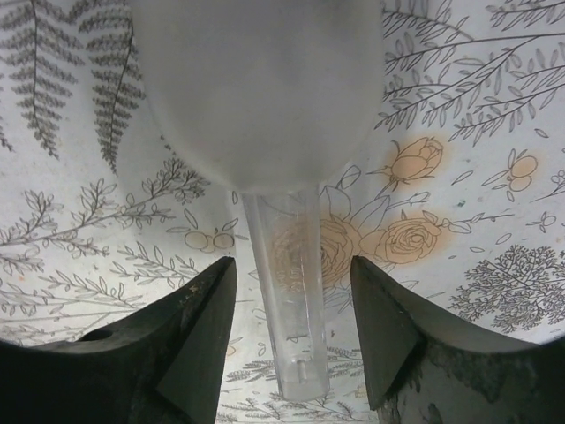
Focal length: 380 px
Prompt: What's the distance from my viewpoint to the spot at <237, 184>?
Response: 4.1 in

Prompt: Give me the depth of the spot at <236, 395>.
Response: 8.9 in

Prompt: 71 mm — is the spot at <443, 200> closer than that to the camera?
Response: No

